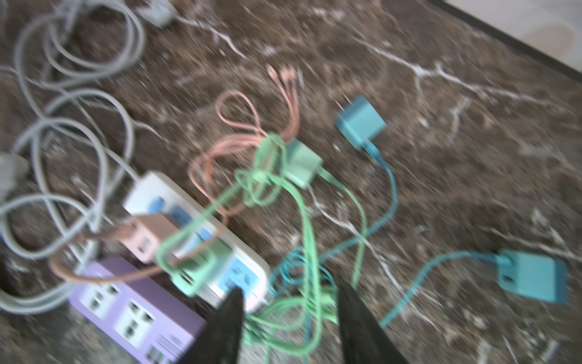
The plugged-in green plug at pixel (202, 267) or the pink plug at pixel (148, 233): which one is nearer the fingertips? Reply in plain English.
The closer one is the plugged-in green plug.
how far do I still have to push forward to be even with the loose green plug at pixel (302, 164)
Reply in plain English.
16 cm more.
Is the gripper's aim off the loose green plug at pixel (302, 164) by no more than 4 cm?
yes
